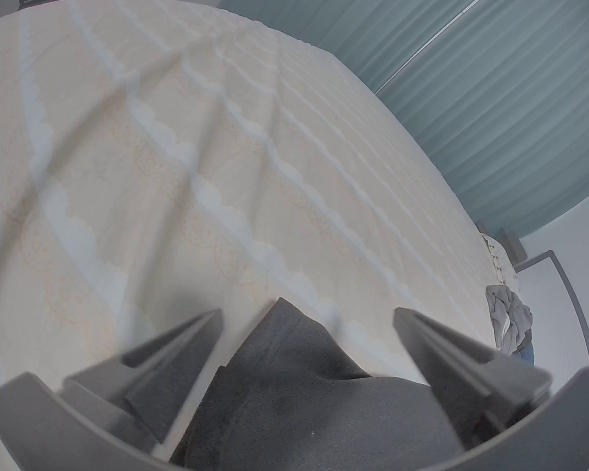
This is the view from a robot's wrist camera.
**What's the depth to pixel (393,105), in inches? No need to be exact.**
44 inches.

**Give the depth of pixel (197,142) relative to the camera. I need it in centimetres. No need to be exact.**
12 centimetres.

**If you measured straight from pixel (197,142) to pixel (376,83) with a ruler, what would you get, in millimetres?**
1482 millimetres.

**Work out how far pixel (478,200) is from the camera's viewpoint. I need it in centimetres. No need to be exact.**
119 centimetres.

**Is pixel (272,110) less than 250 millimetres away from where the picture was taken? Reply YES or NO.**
YES.

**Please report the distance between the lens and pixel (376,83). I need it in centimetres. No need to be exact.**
107 centimetres.

